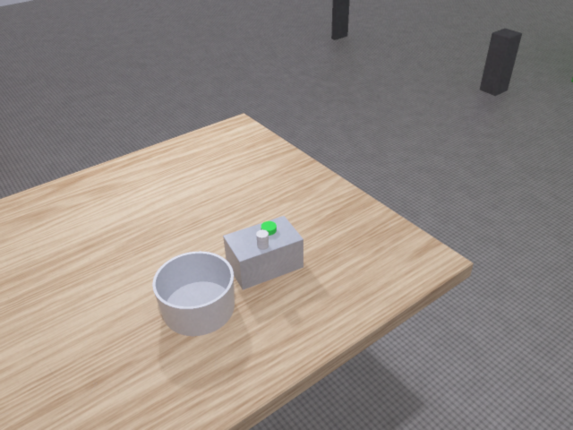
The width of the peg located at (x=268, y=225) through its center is 0.9 in.
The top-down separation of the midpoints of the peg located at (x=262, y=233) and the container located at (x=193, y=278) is 4.2 in.
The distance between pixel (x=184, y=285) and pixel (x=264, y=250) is 4.9 in.
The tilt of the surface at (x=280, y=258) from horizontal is 90°.
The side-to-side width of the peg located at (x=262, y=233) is 0.6 in.
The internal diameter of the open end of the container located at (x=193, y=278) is 3.8 in.
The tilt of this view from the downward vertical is 52°.
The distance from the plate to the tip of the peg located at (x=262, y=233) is 0.9 in.
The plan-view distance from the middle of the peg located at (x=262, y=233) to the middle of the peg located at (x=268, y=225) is 1.3 in.
